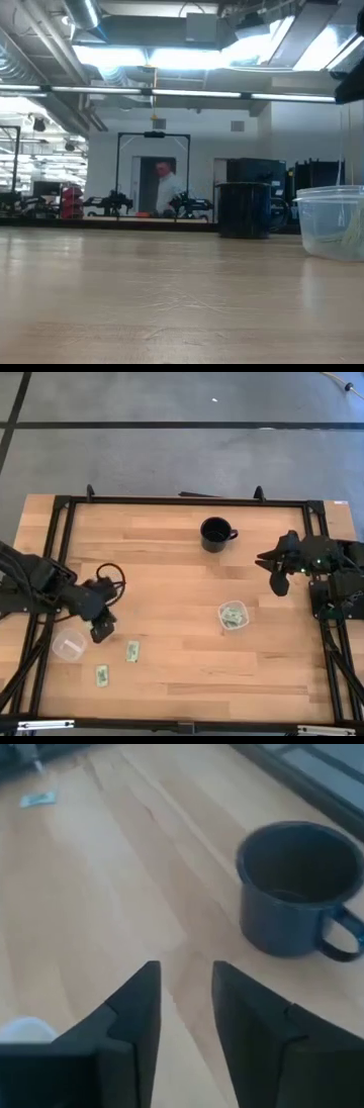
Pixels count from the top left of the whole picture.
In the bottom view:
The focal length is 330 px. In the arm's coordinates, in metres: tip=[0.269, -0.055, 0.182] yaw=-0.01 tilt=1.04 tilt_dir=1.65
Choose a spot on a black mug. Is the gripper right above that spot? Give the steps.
Black mug: pixel (303, 885)
Spot straight below the gripper: (210, 1100)
Offset right in the image ≈ 0.115 m
Offset up in the image ≈ 0.189 m
Image right, in the arm's axes = (cos(yaw), sin(yaw)) = (cos(-0.01), sin(-0.01)) = (1.000, -0.010)
Image up, in the arm's axes = (-sin(yaw), cos(yaw)) = (0.010, 1.000)
Move = offset right × image right + offset up × image up = 0.115 × (1.000, -0.010) + 0.189 × (0.010, 1.000) = (0.117, 0.188) m
New position = tip + move = (0.269, -0.055) + (0.117, 0.188) = (0.386, 0.133) m
Distance to move = √(0.117² + 0.188²) = 0.221 m
Lined up (within 0.02 m)? 0.221 ≥ 0.02, so no
